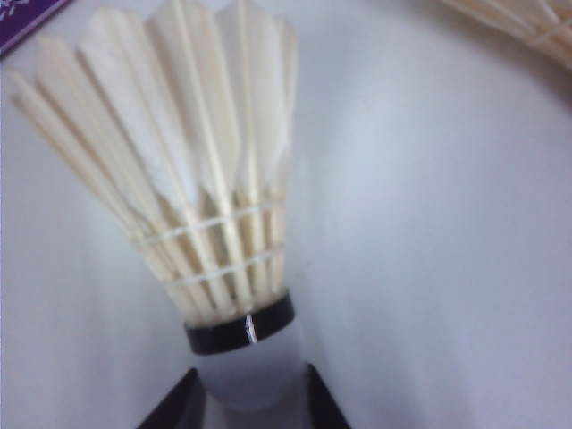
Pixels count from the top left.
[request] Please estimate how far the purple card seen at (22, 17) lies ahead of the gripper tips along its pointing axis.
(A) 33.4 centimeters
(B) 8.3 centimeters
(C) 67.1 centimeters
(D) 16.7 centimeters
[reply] (B) 8.3 centimeters
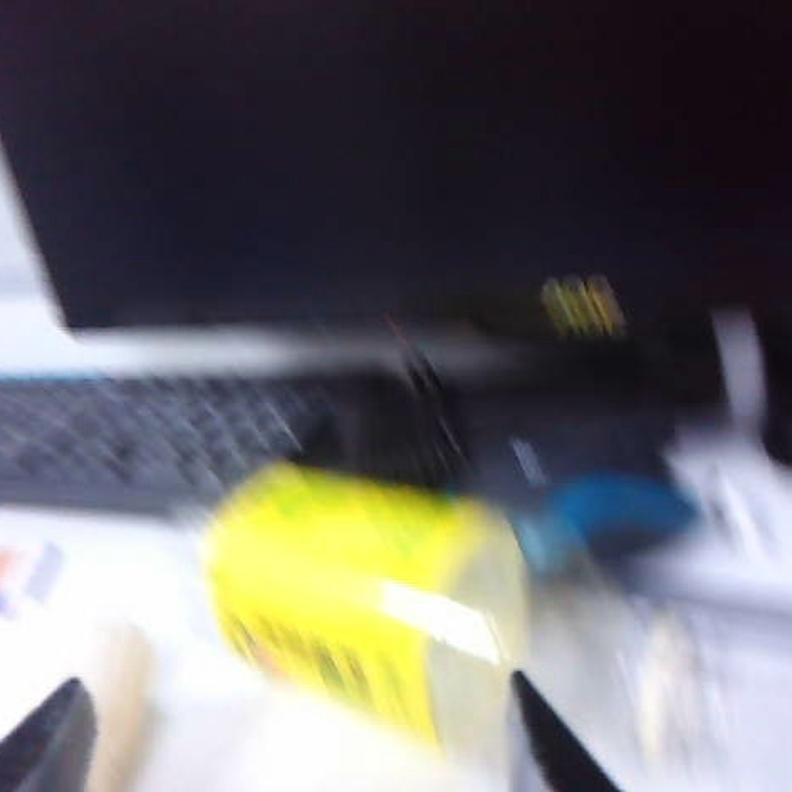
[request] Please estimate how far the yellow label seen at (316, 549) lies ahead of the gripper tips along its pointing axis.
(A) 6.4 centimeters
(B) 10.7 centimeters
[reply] (B) 10.7 centimeters
